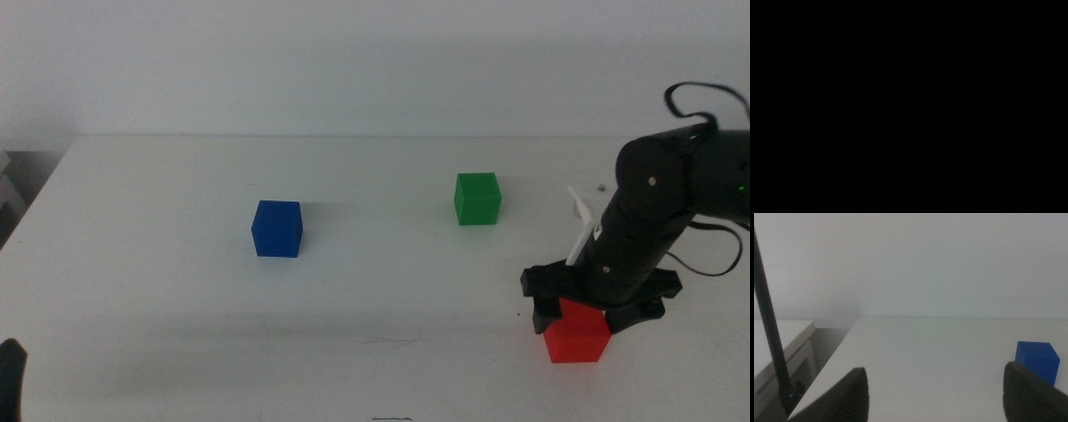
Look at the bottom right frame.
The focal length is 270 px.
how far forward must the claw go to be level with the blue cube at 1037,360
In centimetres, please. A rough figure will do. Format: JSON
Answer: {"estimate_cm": 23}
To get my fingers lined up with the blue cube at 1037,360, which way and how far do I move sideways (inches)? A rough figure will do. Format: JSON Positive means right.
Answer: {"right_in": 6}
